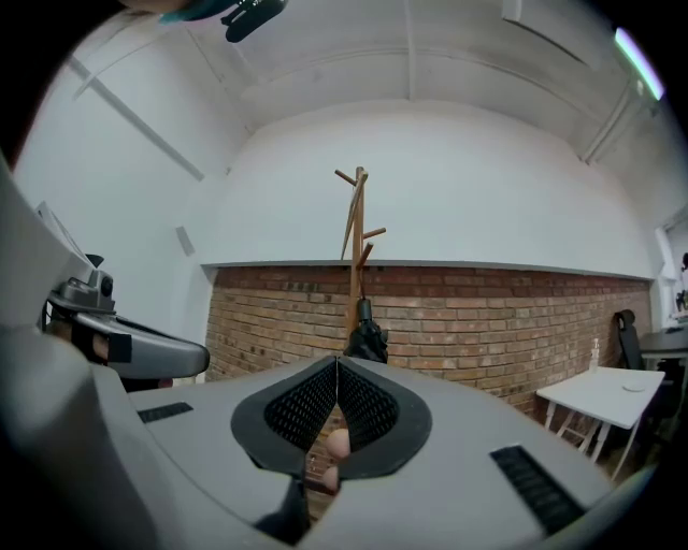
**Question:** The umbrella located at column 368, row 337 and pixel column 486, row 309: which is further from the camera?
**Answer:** pixel column 486, row 309

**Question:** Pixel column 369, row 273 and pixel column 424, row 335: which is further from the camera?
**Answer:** pixel column 369, row 273

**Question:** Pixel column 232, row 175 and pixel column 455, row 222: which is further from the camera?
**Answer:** pixel column 232, row 175

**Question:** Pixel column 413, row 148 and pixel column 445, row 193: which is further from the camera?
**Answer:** pixel column 413, row 148

